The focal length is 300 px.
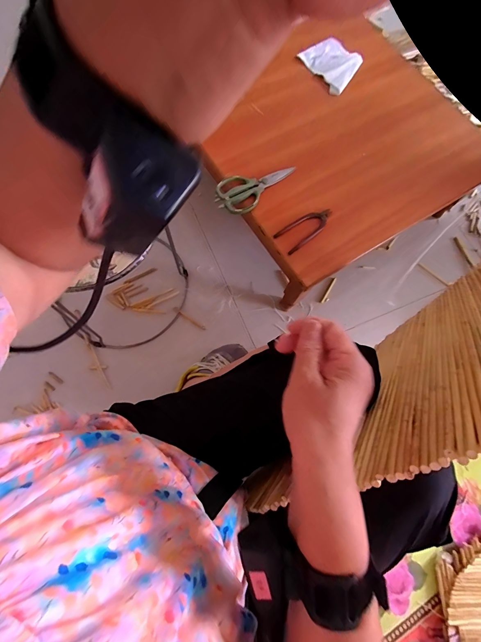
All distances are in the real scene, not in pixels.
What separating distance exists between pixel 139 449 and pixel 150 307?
0.556 metres

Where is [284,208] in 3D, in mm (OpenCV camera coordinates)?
(101, -256, 683)

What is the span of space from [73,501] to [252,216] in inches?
23.58

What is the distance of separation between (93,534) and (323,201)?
719 millimetres

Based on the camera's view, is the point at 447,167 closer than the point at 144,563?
No

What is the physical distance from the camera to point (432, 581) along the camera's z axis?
659 mm

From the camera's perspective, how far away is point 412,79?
840 millimetres

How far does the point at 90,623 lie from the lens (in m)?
0.159

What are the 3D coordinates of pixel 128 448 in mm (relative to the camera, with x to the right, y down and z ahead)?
(-111, 126, 298)

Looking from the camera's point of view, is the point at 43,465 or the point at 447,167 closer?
the point at 43,465

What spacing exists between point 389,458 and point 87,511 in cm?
26.1

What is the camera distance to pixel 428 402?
31.9cm

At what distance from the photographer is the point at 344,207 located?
2.311 feet

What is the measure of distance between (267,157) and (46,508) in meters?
0.777

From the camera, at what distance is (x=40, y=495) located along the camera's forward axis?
0.624ft

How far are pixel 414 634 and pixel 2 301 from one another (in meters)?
0.965

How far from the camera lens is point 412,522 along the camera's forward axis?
32.0 centimetres

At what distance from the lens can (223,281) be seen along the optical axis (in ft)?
2.827

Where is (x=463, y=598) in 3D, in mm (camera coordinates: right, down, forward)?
(476, 592, 641)

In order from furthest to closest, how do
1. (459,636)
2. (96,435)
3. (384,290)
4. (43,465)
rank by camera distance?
(384,290) > (459,636) > (96,435) > (43,465)

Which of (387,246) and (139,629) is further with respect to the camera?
(387,246)

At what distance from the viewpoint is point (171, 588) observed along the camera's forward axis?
214 mm

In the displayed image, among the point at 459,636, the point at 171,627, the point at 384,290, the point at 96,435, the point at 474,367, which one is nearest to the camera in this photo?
the point at 171,627
